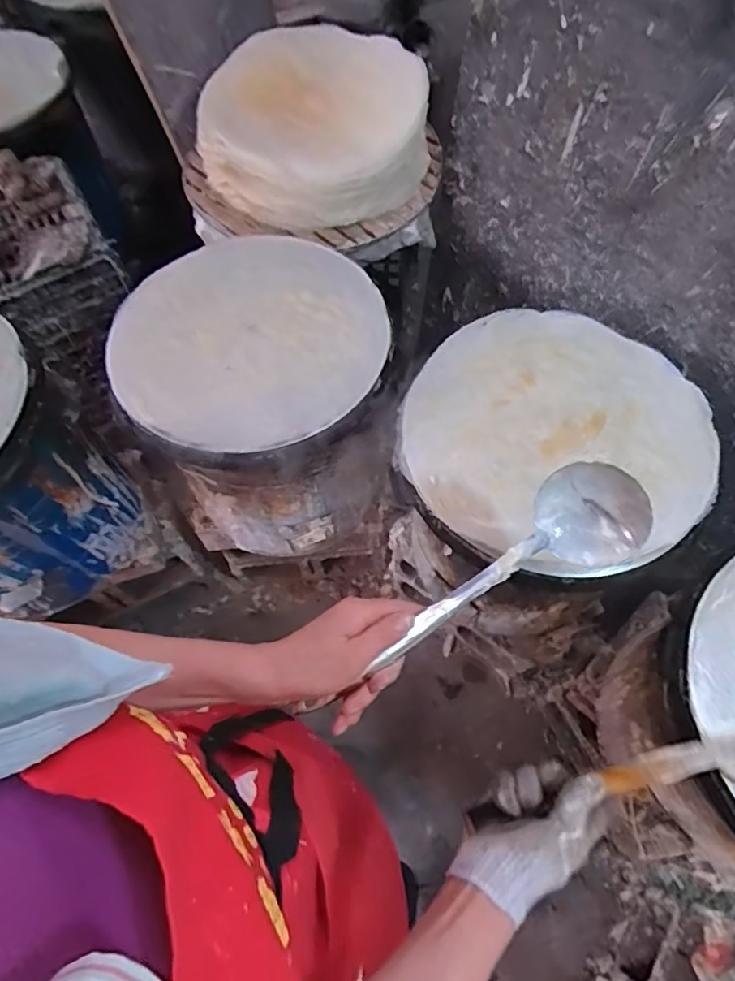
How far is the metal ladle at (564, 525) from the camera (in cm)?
48.9
